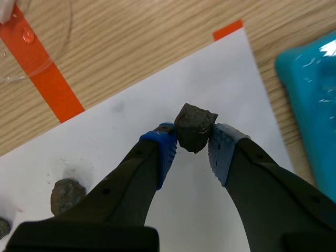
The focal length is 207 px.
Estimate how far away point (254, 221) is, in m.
0.096
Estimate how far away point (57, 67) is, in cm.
13.0
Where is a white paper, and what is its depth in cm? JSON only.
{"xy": [131, 126], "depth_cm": 14.3}
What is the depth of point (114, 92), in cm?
13.6
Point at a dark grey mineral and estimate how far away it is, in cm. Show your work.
Position in the image: (194, 126)
Edges: (174, 121), (209, 135)
Span in pixels = √((209 - 174)² + (135 - 121)²) = 38 px
Real span ≈ 2.5 cm
Distance = focal length · real span / span in pixels = 207 · 2.5 / 38 = 13.6 cm
